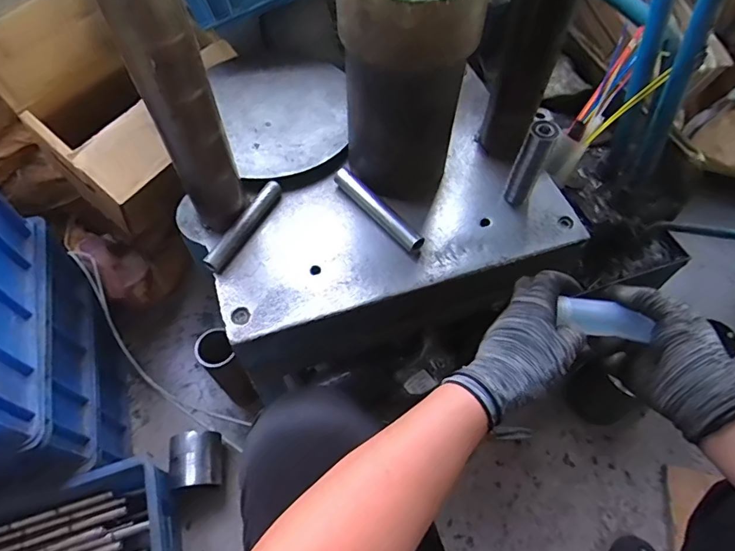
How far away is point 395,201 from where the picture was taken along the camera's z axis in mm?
592

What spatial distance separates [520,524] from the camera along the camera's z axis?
32.22 inches

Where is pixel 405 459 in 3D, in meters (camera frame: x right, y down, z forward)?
(0.031, 0.152, 0.377)

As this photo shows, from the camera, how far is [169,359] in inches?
39.46

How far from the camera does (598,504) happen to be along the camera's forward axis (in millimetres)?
840

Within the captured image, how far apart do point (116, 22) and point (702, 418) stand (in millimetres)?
581

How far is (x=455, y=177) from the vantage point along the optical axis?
2.103 feet

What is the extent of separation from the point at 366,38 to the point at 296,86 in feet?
0.91

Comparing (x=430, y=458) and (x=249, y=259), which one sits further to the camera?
(x=249, y=259)

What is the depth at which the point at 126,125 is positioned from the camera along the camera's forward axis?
0.68 m

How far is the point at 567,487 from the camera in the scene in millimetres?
857

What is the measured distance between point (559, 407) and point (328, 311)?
619 mm

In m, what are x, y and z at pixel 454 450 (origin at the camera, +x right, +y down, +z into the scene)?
(0.073, 0.146, 0.384)

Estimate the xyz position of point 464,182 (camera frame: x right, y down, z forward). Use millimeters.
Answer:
(130, -125, 638)

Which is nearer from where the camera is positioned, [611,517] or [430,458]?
[430,458]

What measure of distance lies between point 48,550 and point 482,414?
2.505ft

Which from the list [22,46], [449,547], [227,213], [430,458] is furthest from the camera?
[449,547]

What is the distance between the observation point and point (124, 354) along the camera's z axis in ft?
3.06

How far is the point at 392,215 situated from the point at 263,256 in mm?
166

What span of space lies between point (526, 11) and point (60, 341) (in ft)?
2.61

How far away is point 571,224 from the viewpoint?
0.60m

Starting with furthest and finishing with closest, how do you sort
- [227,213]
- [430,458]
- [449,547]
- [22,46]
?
[449,547] → [22,46] → [227,213] → [430,458]
